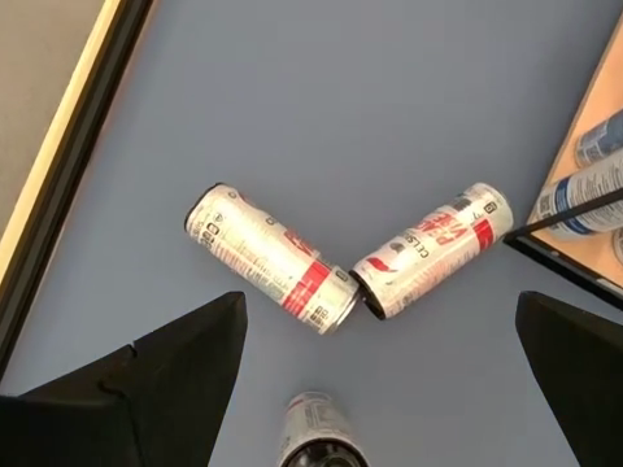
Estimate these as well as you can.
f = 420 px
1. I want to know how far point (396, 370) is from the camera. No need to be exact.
38 cm
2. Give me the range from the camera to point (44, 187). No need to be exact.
40 cm
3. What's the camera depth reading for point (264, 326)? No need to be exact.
39 cm
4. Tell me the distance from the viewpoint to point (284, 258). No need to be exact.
35 cm
